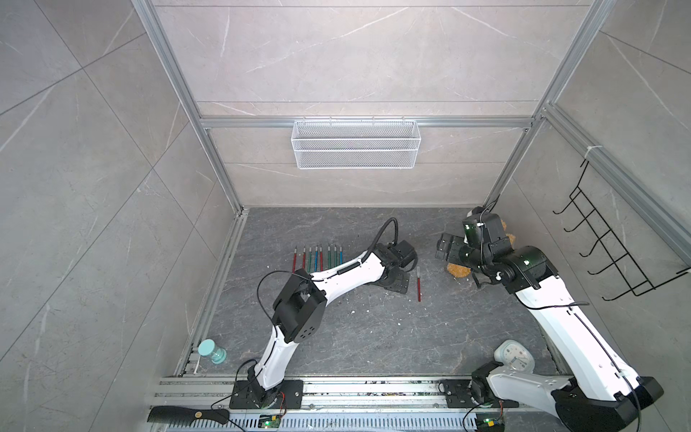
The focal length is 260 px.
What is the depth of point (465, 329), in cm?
87.3
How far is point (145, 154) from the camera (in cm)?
71.4
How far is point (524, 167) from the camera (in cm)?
103.0
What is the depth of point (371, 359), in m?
0.815
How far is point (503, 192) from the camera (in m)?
1.180
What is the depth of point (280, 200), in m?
1.250
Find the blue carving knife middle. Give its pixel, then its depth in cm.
(316, 255), 105.9 cm
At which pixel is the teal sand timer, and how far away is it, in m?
(208, 347), 0.748 m
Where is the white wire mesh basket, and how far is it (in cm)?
(315, 147), 90.2 cm
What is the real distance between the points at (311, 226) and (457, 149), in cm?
68.3
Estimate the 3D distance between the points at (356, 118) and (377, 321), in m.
0.701
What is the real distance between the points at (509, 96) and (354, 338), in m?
0.966
